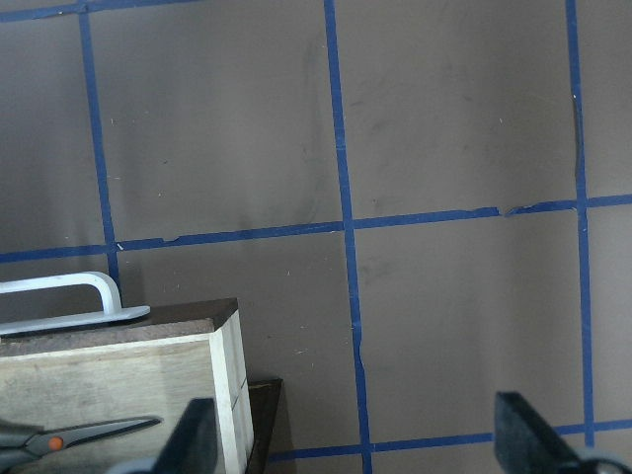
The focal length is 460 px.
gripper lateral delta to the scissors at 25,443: Left: 241 millimeters
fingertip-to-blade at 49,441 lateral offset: Left: 222 millimeters
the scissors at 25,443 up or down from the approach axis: Down
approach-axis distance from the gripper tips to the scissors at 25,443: 179 millimeters
